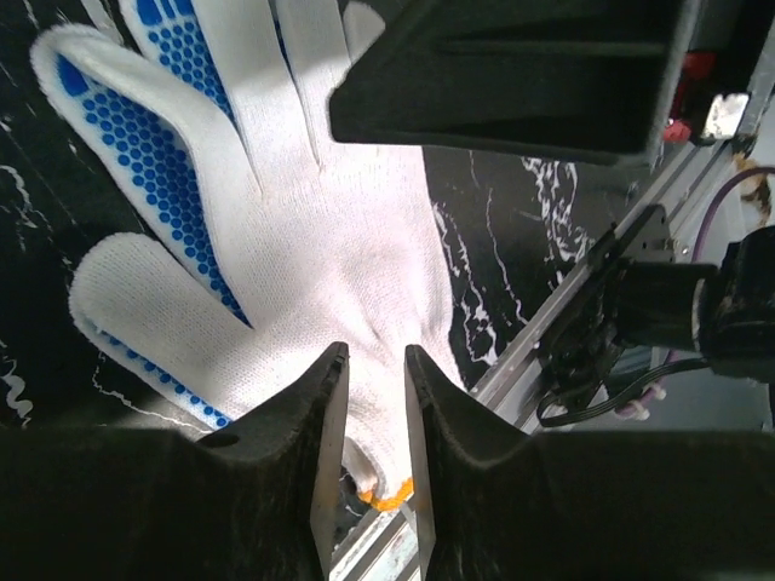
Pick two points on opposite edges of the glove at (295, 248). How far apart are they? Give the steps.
True span ≈ 14.8 cm
Opposite edges: (72, 283), (435, 227)
Span in pixels = √((435 − 72)² + (283 − 227)²) = 367 px
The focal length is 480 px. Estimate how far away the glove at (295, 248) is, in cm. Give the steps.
Distance = focal length × true span ÷ span in pixels = 480 × 14.8 ÷ 367 = 19.4 cm
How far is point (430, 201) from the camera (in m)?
0.242
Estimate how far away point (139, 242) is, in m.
0.148
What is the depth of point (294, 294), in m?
0.183
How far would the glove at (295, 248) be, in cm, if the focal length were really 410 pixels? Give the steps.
Distance = focal length × true span ÷ span in pixels = 410 × 14.8 ÷ 367 = 16.5 cm
